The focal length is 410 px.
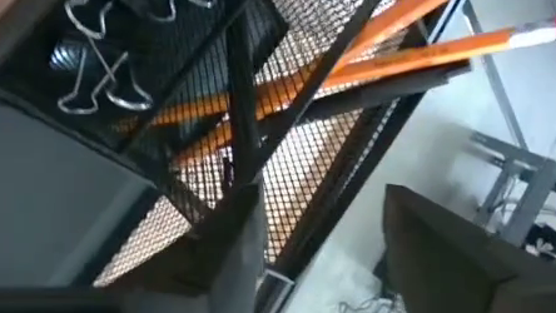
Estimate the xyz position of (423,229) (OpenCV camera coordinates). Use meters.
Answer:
(0.029, 0.014, 0.080)

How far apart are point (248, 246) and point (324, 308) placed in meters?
2.11

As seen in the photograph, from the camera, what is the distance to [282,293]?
31.7 cm

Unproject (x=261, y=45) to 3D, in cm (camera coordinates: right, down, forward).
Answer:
(-0.9, -5.7, 20.9)

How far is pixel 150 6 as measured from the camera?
173 millimetres

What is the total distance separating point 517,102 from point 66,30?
272.6 cm

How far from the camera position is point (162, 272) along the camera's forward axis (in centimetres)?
6.3

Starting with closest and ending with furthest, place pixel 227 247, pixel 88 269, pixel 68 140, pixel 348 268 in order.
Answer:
pixel 227 247 → pixel 68 140 → pixel 88 269 → pixel 348 268

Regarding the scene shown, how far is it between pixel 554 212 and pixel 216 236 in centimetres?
279.9

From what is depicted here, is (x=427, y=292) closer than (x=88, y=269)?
Yes

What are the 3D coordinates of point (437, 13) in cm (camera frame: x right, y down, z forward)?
(12.8, -11.4, 31.5)

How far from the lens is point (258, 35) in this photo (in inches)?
8.13

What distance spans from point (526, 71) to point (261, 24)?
2.62 metres

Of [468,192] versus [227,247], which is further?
[468,192]

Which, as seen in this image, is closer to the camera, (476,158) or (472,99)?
(472,99)

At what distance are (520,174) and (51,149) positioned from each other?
276.9 cm

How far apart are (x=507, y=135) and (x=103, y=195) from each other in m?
2.89

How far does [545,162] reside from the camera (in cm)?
236.4

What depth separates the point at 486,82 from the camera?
218.1 centimetres

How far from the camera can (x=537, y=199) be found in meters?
2.30

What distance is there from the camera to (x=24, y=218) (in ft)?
0.59

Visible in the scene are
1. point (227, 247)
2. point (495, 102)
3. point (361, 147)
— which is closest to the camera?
point (227, 247)

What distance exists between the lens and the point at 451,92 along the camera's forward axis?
1990 millimetres
